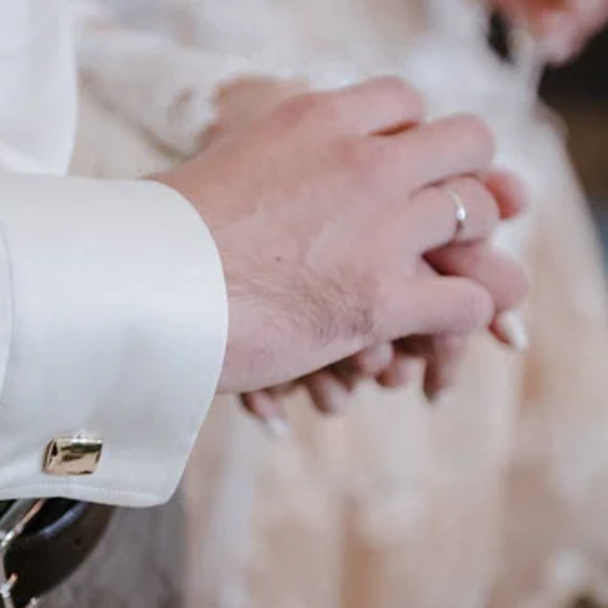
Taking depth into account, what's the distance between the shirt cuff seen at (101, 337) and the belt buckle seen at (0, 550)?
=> 9.4 cm.
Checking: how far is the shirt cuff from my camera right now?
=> 53.8 cm.
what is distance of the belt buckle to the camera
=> 58.3 cm.
